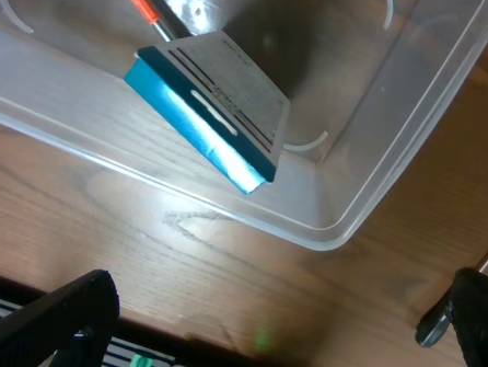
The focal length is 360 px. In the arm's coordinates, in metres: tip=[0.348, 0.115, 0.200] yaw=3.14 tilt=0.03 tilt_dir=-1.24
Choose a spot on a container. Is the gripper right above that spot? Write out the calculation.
Container: pixel (366, 42)
Spot straight below the gripper: (278, 187)
Error right in the image ≈ 0.064 m
Error up in the image ≈ 0.052 m
Image right, in the arm's axes = (cos(yaw), sin(yaw)) = (cos(3.14), sin(3.14)) = (-1.000, 0.002)
Image up, in the arm's axes = (-sin(yaw), cos(yaw)) = (-0.002, -1.000)
Move = error right × image right + error up × image up = 0.064 × (-1.000, 0.002) + 0.052 × (-0.002, -1.000) = (-0.064, -0.052) m
New position = tip + move = (0.348, 0.115) + (-0.064, -0.052) = (0.284, 0.063) m
Distance to move = √((-0.064)² + (-0.052)²) = 0.082 m
Lined up (within 0.02 m)? 0.082 ≥ 0.02, so no
